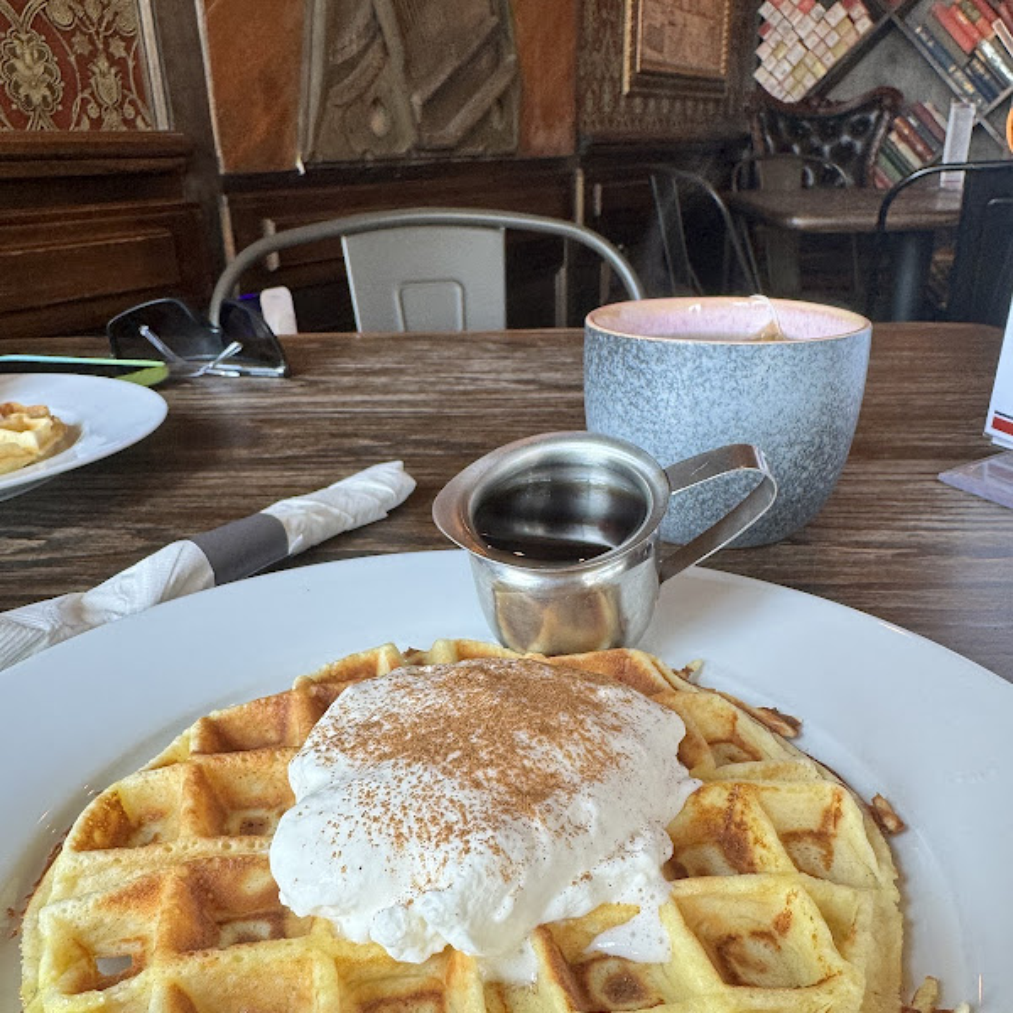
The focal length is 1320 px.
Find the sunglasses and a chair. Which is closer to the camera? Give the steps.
Sunglasses: at (198, 340), depth ≈ 95.7 cm
Chair: at (424, 265), depth ≈ 128.2 cm
Compare the depths: 95.7 < 128.2
Closer: sunglasses
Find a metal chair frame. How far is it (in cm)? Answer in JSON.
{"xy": [417, 218], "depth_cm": 123.5}
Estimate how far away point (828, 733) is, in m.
0.545
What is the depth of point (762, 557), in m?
0.640
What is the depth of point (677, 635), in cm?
58.8
